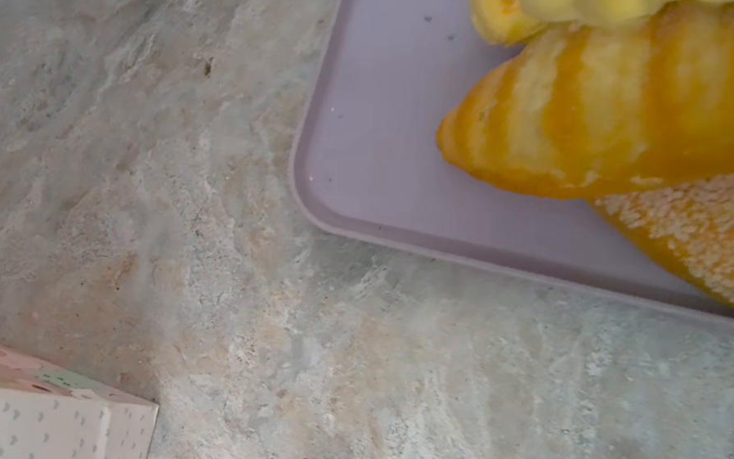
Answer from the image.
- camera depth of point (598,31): 21.4 cm
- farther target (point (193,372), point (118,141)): point (118,141)
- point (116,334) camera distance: 29.0 cm
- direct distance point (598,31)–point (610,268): 9.7 cm
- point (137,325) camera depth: 29.0 cm
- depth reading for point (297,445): 26.4 cm
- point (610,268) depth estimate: 27.1 cm
